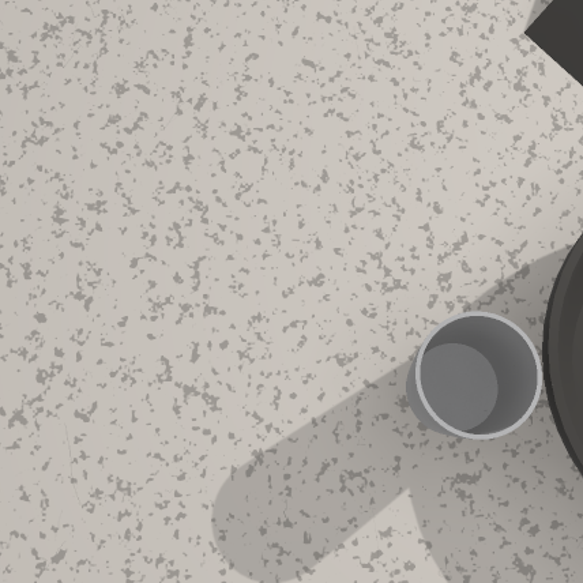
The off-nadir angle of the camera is 11°.
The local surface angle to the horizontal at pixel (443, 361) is 0°.
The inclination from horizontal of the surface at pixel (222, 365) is 0°.
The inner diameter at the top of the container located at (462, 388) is 3.8 cm.
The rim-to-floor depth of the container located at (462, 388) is 4.9 cm.
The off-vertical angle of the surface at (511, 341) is 2°.
